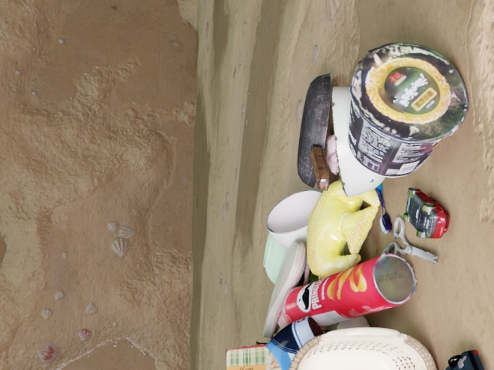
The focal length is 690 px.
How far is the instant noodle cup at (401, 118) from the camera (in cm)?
81.6
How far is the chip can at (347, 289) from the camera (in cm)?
95.6
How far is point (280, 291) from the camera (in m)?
1.152
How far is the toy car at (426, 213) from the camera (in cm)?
83.0
